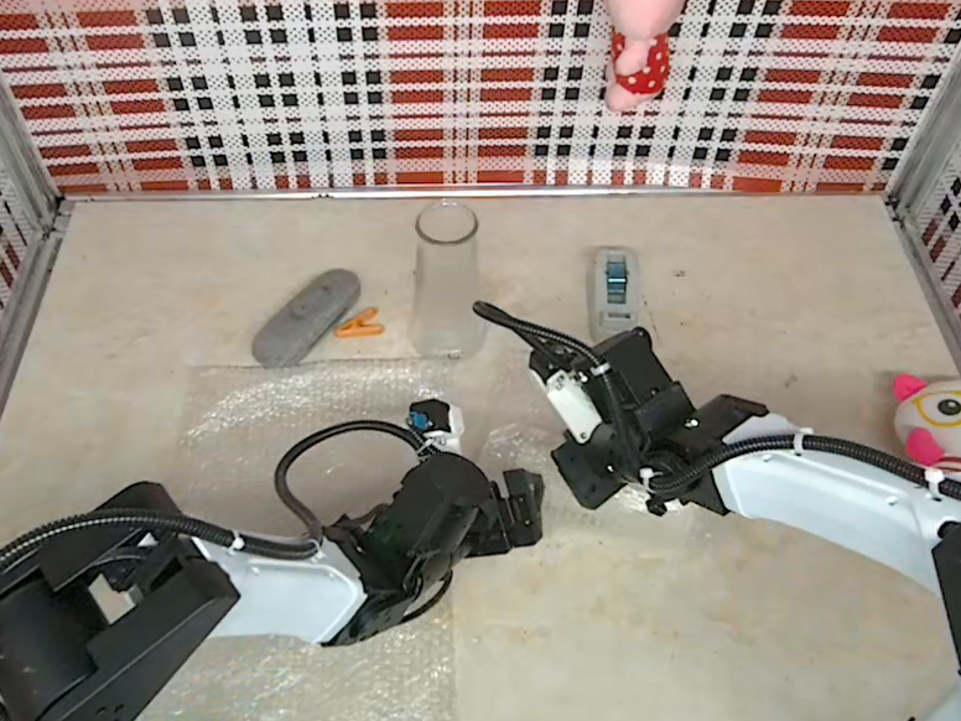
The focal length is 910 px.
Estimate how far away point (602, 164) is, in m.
1.283
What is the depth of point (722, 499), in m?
0.644
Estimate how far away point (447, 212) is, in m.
0.956
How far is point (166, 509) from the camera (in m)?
0.514
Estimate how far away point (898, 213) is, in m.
1.249
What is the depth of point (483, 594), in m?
0.895
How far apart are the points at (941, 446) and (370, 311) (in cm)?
63.6
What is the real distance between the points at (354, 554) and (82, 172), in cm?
79.6
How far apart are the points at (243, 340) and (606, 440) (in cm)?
49.2
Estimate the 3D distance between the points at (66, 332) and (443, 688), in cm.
61.6
